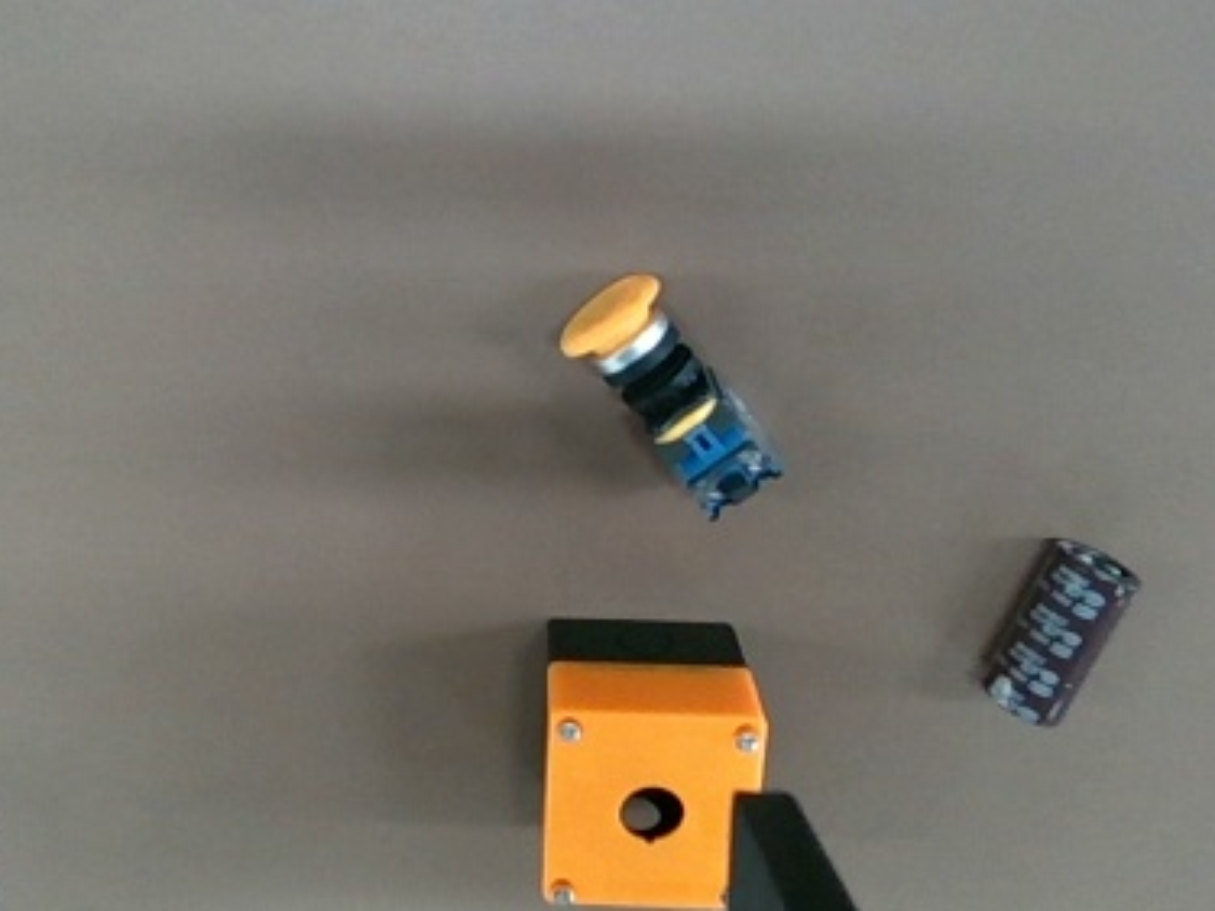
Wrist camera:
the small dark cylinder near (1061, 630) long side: 0.067 m
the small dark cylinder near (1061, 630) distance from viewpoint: 0.434 m
